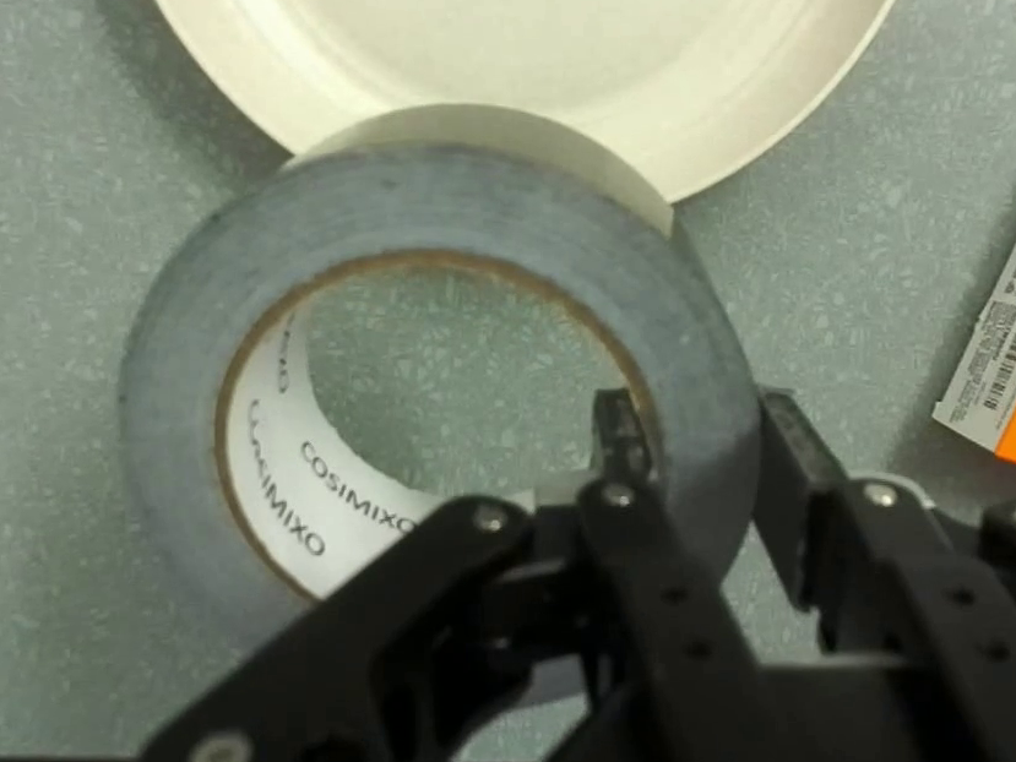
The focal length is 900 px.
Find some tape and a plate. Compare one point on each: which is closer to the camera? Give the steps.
Tape: pixel (514, 202), depth ≈ 13.9 cm
Plate: pixel (655, 18), depth ≈ 30.4 cm
Compare the depths: 13.9 < 30.4
Closer: tape
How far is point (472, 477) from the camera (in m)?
0.342
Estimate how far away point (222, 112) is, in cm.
30.9
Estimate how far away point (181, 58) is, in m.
0.304
